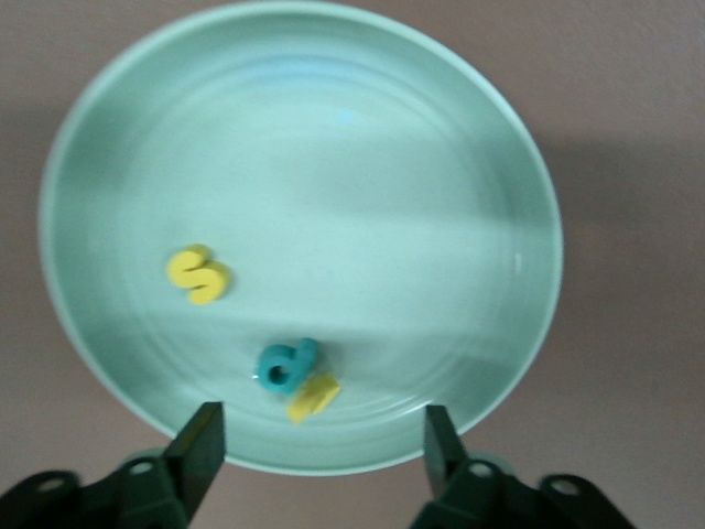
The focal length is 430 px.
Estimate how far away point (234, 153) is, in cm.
16.7
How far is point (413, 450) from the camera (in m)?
0.202
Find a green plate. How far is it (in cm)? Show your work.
Pixel: (366, 184)
Edges: (41, 238), (561, 238)
Size in the image = 561 − 41 = 520 px
Actual size ≈ 19.2 cm
Depth = focal length × actual size ÷ size in the image = 430 × 19.2 ÷ 520 = 15.9 cm
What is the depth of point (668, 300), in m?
0.193
